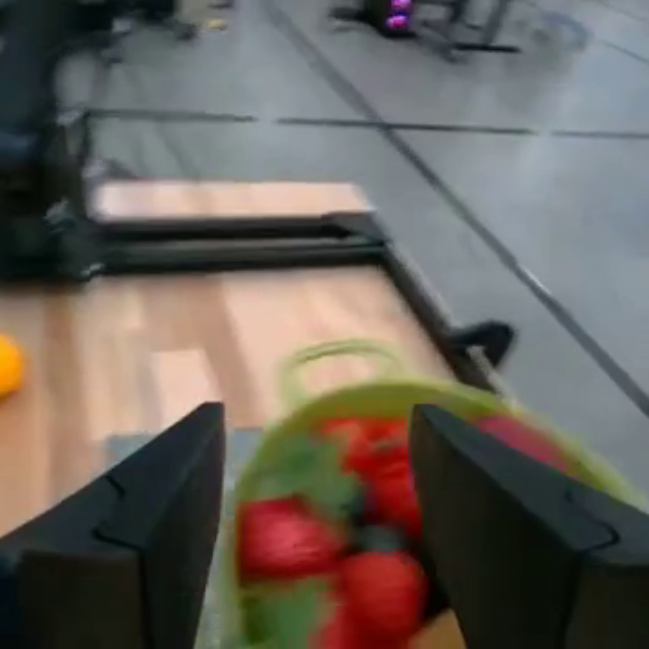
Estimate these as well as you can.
[INFO] estimated width of the larger strawberry at (289, 543): 29 millimetres
[INFO] the larger strawberry at (289, 543) depth value: 168 millimetres
